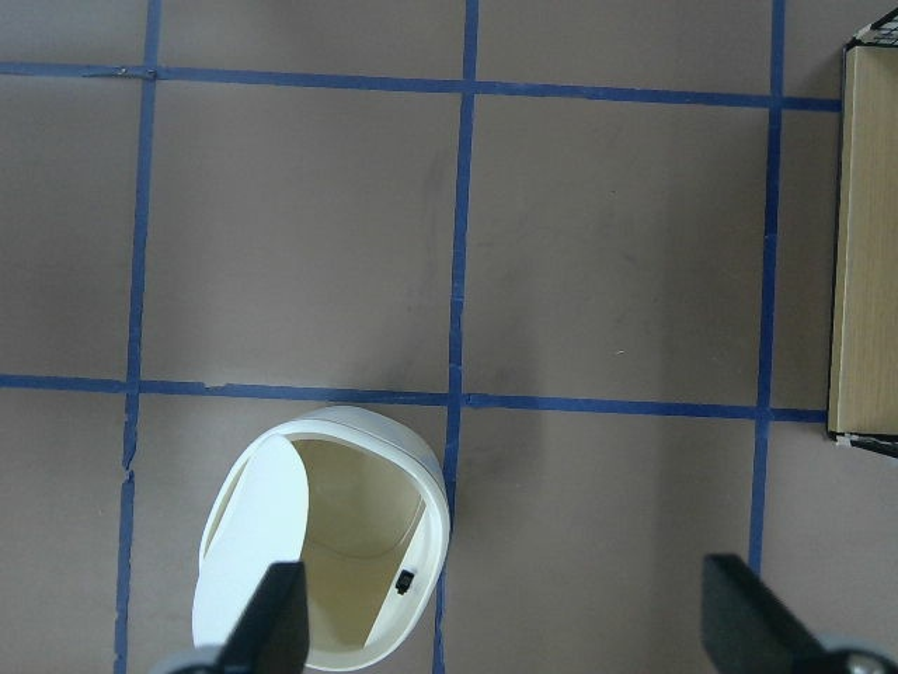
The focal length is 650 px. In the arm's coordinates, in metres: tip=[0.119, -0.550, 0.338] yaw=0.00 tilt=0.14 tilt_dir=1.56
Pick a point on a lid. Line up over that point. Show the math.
Lid: at (260, 532)
Going straight down, the gripper lands at: (469, 434)
Error right in the picture ≈ -0.118 m
Error up in the picture ≈ -0.038 m
Picture right, in the arm's axes = (cos(yaw), sin(yaw)) = (cos(0.00), sin(0.00)) = (1.000, 0.000)
Picture up, in the arm's axes = (-sin(yaw), cos(yaw)) = (0.000, 1.000)
Move = error right × picture right + error up × picture up = -0.118 × (1.000, 0.000) + (-0.038) × (0.000, 1.000) = (-0.118, -0.038) m
Target = tip + move = (0.119, -0.550) + (-0.118, -0.038) = (0.001, -0.588) m
Length of the move = √((-0.118)² + (-0.038)²) = 0.124 m
Already lined up (within 0.02 m)? 0.124 ≥ 0.02, so no
